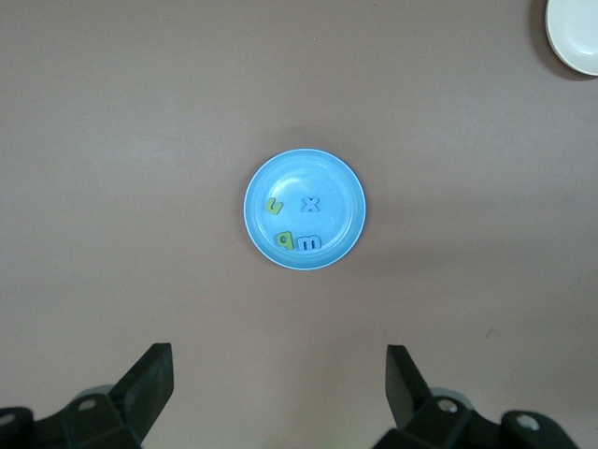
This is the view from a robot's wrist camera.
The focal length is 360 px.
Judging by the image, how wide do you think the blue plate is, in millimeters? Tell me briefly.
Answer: Around 201 mm, I'd say.
